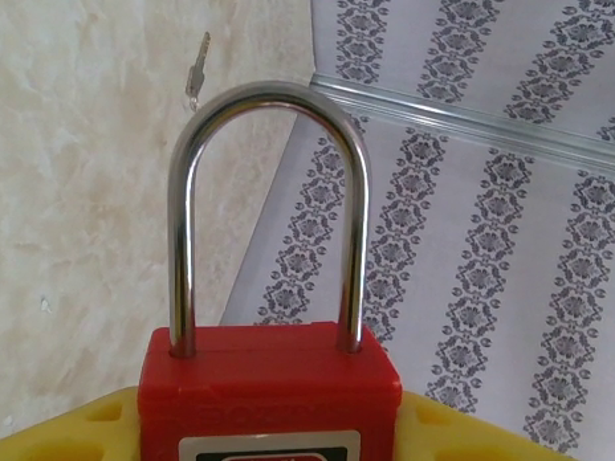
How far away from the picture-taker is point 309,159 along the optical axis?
870 millimetres

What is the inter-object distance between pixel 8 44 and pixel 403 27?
1.966 feet

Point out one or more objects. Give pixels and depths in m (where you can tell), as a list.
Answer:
- red padlock (271, 417): 0.076 m
- steel shackle (268, 192)

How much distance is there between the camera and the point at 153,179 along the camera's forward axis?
1.299ft

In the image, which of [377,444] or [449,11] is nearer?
[377,444]

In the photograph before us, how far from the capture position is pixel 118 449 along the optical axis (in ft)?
0.223

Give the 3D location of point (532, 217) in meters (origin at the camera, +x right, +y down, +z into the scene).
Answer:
(0.341, -0.019, 0.824)

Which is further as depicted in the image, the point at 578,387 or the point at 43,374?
the point at 578,387

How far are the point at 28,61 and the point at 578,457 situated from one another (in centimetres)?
79.3

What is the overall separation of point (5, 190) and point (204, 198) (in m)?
0.285

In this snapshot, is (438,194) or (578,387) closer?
(578,387)

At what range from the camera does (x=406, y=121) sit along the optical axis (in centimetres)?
87.8

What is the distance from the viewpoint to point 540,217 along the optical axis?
82.4 cm

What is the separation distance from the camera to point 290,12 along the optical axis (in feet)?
2.059

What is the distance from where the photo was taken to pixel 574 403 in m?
0.744

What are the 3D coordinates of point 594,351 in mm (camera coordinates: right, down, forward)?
(400, 170, 762)

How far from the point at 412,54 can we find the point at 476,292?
360 mm

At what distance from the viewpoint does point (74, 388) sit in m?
0.368
